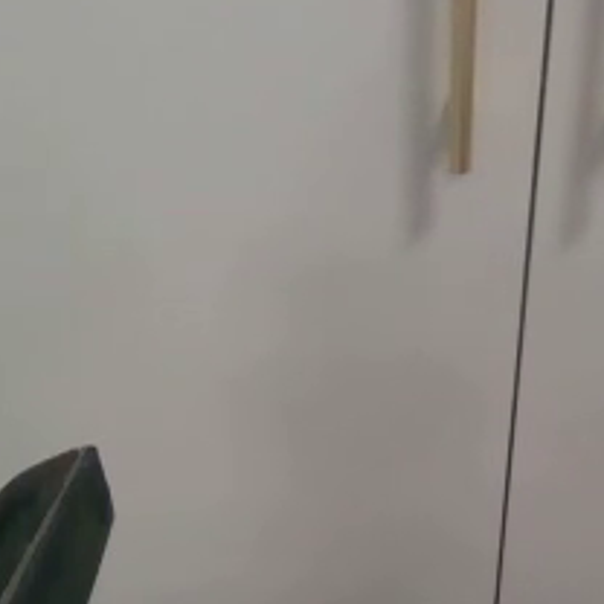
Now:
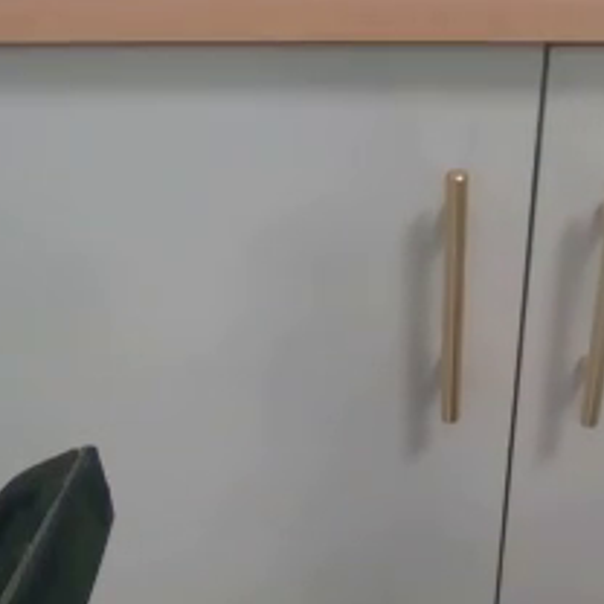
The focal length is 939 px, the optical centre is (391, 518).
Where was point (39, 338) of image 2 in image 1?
out of view
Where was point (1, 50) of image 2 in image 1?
out of view
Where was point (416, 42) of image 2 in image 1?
out of view
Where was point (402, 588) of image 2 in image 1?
[402, 422]
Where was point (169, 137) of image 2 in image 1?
out of view
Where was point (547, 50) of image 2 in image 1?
out of view
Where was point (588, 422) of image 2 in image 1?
out of view
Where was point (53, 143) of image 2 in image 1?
out of view
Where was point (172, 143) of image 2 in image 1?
out of view
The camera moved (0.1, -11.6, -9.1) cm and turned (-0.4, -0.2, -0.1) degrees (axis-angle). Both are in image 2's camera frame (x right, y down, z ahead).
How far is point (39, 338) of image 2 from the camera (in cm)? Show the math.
Match in image 1: out of view, so can't triangulate
Depth by eye ≈ 55.7 cm
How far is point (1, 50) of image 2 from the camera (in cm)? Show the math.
Match in image 1: out of view, so can't triangulate
Depth by eye ≈ 44.9 cm
